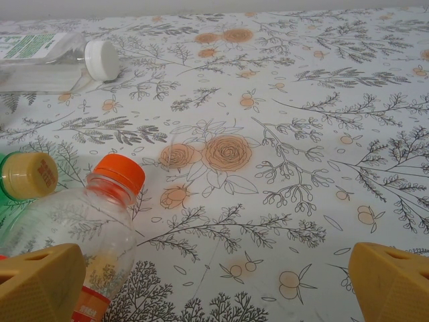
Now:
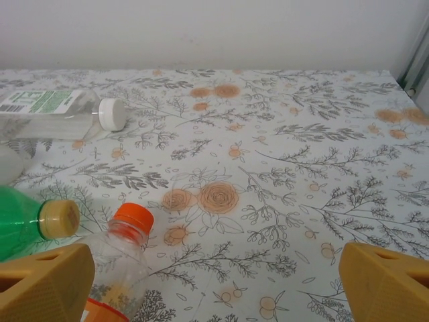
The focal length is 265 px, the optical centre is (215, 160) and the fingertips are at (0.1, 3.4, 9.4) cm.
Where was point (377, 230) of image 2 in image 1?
out of view
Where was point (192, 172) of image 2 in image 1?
[195, 124]
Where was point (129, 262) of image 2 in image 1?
[114, 227]
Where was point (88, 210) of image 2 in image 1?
[73, 169]
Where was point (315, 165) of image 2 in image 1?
[346, 114]
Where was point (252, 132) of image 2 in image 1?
[268, 79]
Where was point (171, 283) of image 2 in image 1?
[167, 253]
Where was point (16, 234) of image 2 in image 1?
out of view
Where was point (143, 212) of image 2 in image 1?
[130, 166]
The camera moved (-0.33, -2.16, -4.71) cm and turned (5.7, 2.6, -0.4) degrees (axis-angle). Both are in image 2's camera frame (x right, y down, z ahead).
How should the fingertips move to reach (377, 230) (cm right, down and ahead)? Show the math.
Match in image 1: out of view, so can't triangulate
Depth: about 22.8 cm
Right of the camera: about 14.2 cm
Down from the camera: about 6.1 cm
Offset = (right, down, depth) - fingertips = (14.2, 6.1, 22.8) - (0.1, 3.4, 9.4) = (14.1, 2.7, 13.4) cm
Would closing now pinch that exact spot? no
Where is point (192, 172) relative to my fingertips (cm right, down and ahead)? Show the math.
Match in image 1: (195, 124)
Lens distortion: small
Without the rotation = (195, 124) rotated by (-5.7, -2.6, 0.4) degrees = (183, 150)
Parallax in y = 150 - 172 = -22 px
Pixels from centre = 150 - 160 = -10 px
Depth = (focal length * move down - pixels from centre * move ahead) / parallax = (265 * (-2.16) - (-10) * (-4.71)) / (-22) = (-572.4 - 47.1) / (-22) = -619.5 / (-22) = 28.2 cm
Right of the camera = (x - centre x) * depth / focal length = (192 - 215) * 28.2 / 265 = -2.4 cm
Down from the camera = (y - centre y) * depth / focal length = (172 - 160) * 28.2 / 265 = 1.3 cm
Offset = (right, down, depth) - fingertips = (-2.4, 1.3, 28.2) - (0.1, 3.4, 9.4) = (-2.5, -2.1, 18.8) cm
Would closing now pinch that exact spot? no
